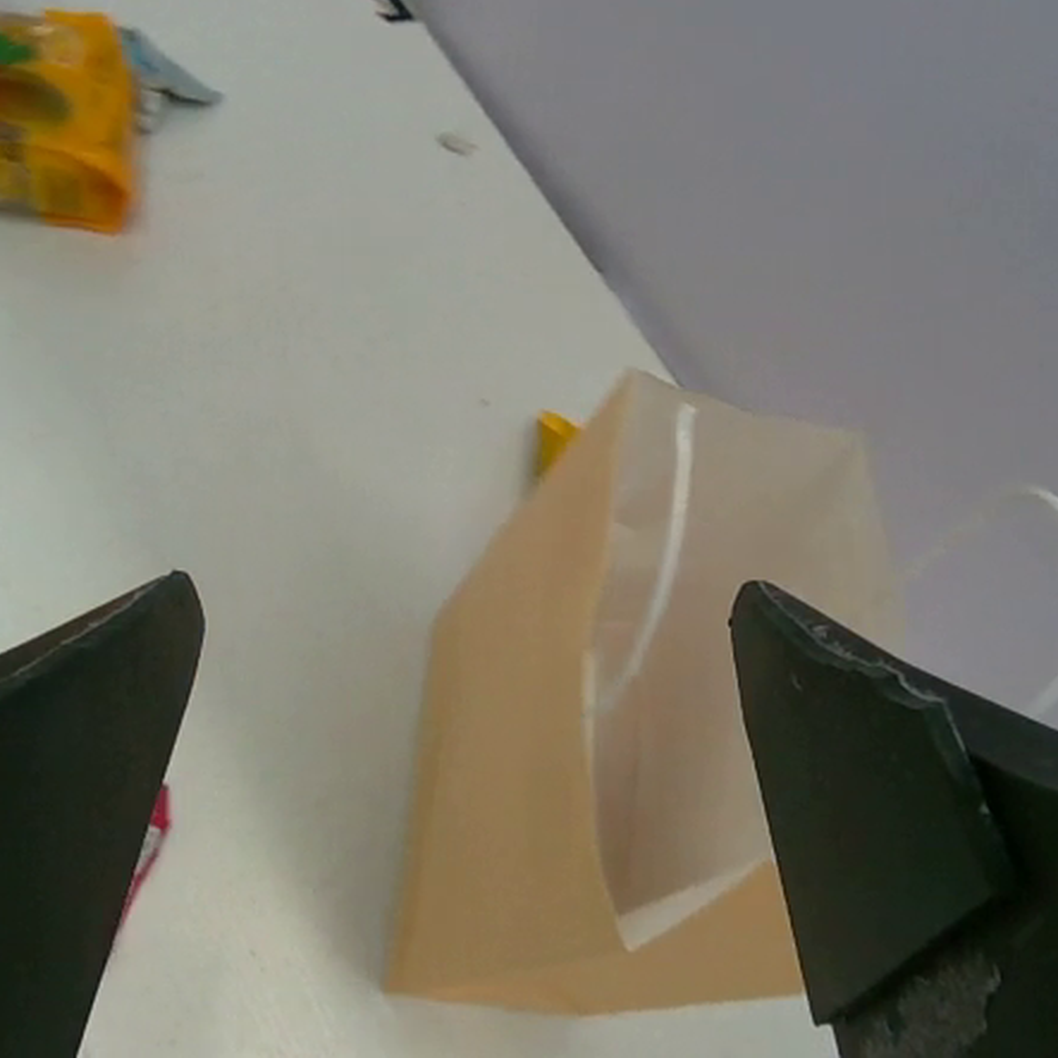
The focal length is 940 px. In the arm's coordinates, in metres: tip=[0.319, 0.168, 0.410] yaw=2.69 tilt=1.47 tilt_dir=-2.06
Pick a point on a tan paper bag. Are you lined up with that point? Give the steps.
Tan paper bag: at (591, 868)
Going straight down, the gripper lands at: (201, 937)
Error right in the picture ~ 0.089 m
Error up in the picture ~ -0.007 m (measured parallel to the ground, though from here the point appears above the landing spot)
Picture right, in the arm's axes = (cos(yaw), sin(yaw)) = (cos(2.69), sin(2.69)) = (-0.900, 0.436)
Picture up, in the arm's axes = (-sin(yaw), cos(yaw)) = (-0.436, -0.900)
Move = error right * picture right + error up * picture up = 0.089 * (-0.900, 0.436) + (-0.007) * (-0.436, -0.900) = (-0.077, 0.045) m
Goal = tip + move = (0.319, 0.168) + (-0.077, 0.045) = (0.242, 0.213) m
Length of the move = sqrt((-0.077)**2 + 0.045**2) = 0.089 m
Lined up (within 0.02 m)? 0.089 >= 0.02, so no
